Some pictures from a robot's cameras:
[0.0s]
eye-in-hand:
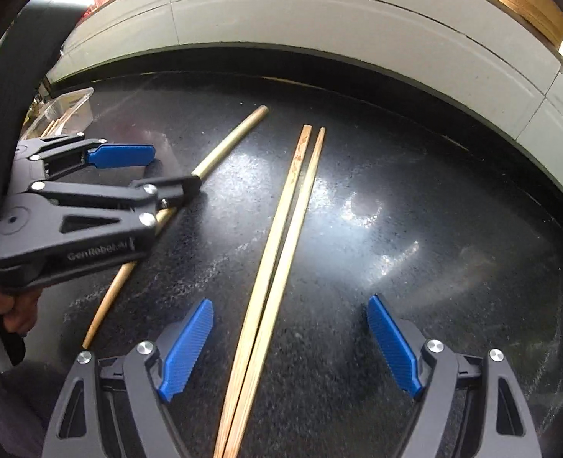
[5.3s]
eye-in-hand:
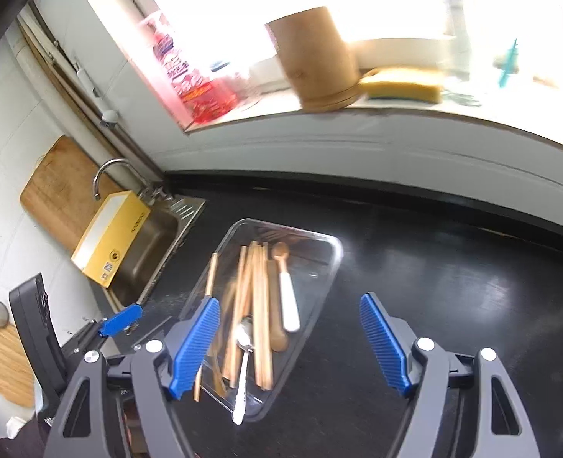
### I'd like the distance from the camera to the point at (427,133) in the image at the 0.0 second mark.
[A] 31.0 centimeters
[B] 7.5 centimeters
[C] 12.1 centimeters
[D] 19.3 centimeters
[D] 19.3 centimeters

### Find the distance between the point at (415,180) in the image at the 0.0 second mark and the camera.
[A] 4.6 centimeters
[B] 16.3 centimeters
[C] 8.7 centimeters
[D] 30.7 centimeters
[B] 16.3 centimeters

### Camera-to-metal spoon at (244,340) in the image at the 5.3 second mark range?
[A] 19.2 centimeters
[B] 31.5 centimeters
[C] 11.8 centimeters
[B] 31.5 centimeters

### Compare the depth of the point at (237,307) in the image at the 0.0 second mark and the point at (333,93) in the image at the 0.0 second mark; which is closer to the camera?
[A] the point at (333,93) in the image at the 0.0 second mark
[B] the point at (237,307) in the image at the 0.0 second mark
[B] the point at (237,307) in the image at the 0.0 second mark

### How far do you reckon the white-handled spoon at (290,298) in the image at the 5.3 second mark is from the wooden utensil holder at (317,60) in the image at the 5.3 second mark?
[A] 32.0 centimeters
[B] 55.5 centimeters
[A] 32.0 centimeters

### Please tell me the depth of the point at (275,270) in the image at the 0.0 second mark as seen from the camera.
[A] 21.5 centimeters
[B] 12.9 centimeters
[B] 12.9 centimeters

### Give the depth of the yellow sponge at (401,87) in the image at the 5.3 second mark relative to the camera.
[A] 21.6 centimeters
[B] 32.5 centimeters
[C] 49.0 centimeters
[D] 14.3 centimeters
[A] 21.6 centimeters

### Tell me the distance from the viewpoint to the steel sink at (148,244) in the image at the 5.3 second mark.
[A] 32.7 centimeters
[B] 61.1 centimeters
[B] 61.1 centimeters

